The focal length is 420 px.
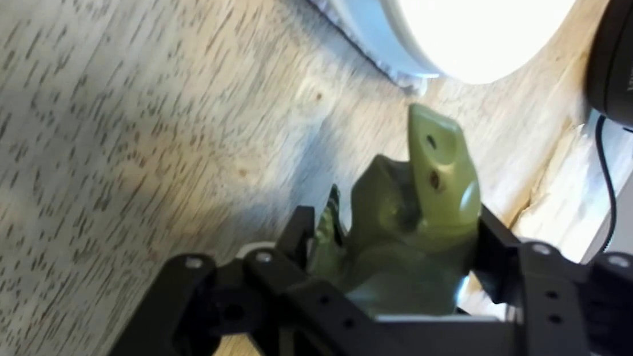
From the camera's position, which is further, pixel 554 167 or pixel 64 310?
pixel 554 167

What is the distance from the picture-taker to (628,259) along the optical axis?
0.117 metres

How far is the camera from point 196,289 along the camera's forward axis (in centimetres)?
10.4

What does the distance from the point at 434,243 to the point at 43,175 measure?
0.124 meters

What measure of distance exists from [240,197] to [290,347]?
80 millimetres

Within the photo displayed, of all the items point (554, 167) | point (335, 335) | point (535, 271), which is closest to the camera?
point (335, 335)

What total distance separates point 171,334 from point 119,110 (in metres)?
0.078

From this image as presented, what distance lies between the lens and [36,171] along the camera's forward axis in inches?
4.89

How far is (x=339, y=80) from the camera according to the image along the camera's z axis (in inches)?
7.43

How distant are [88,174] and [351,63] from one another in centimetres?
11.7

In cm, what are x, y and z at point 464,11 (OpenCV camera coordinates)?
(5.1, -5.7, 14.5)

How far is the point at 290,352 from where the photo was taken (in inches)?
4.29

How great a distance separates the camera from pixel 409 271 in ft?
0.456

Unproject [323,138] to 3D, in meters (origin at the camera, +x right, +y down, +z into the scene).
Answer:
(0.003, -0.019, 0.195)

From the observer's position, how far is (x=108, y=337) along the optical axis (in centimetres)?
16.0

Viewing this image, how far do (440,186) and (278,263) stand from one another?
0.188 feet

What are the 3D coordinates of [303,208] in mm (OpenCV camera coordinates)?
(-5, 11, 155)

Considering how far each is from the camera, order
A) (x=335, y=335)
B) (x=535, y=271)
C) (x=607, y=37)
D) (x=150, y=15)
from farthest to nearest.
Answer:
(x=607, y=37), (x=150, y=15), (x=535, y=271), (x=335, y=335)

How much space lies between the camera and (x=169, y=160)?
0.150 metres

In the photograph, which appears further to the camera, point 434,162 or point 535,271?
point 434,162

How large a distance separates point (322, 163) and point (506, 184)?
20.9 cm

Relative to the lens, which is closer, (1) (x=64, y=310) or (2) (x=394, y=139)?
(1) (x=64, y=310)

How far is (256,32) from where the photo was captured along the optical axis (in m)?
0.154
